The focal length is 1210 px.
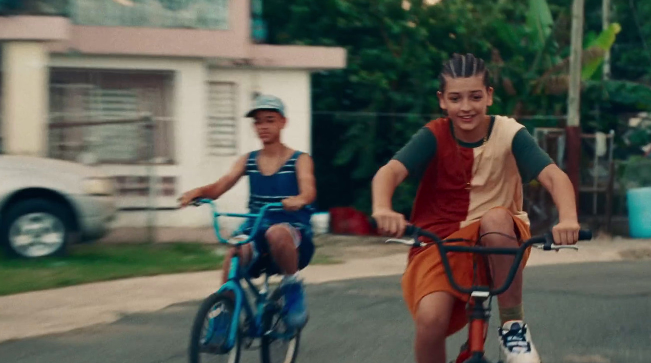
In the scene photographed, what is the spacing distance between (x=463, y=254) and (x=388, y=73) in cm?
1735

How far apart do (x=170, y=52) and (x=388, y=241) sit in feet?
45.6

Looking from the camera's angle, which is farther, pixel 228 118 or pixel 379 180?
pixel 228 118

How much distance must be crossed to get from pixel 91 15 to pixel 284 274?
11.8 m

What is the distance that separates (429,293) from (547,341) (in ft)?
14.5

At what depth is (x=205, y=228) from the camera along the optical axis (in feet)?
58.3

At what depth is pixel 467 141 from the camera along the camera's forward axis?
183 inches

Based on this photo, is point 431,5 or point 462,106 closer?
point 462,106

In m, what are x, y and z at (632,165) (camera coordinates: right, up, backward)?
(5.77, 0.30, -22.75)

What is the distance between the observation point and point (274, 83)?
1960 centimetres

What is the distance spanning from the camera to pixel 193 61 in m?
18.3

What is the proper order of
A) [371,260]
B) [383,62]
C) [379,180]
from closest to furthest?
[379,180], [371,260], [383,62]

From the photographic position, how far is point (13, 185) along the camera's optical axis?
13.2m

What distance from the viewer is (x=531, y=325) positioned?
941 cm

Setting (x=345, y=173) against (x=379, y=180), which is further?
(x=345, y=173)

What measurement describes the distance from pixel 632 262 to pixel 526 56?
8.87m

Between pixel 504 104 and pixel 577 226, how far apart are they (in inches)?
746

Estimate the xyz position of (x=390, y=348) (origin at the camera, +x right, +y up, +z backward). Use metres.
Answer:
(0.44, -1.15, -8.28)

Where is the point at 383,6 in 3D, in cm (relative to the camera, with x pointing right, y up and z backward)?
(104, 316, -2181)

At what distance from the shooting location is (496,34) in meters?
24.2

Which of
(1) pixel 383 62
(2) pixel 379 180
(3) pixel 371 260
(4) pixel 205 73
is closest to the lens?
(2) pixel 379 180

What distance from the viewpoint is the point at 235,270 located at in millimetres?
6404

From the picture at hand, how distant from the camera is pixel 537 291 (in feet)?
38.9
